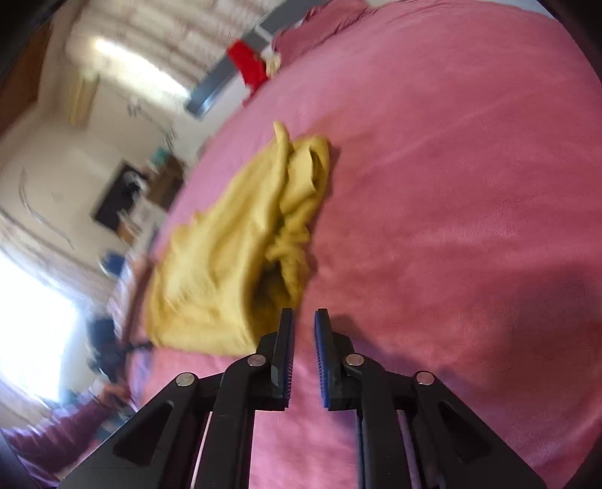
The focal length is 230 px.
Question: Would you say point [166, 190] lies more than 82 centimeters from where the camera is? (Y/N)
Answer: Y

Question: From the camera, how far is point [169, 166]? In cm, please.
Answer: Approximately 203.6 centimeters

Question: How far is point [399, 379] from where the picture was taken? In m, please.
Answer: Approximately 0.068 meters

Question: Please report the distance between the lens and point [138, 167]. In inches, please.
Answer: Approximately 80.2 inches

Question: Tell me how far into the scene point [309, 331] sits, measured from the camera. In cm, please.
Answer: Approximately 16.5 centimeters

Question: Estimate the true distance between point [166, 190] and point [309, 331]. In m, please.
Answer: Approximately 2.437 meters

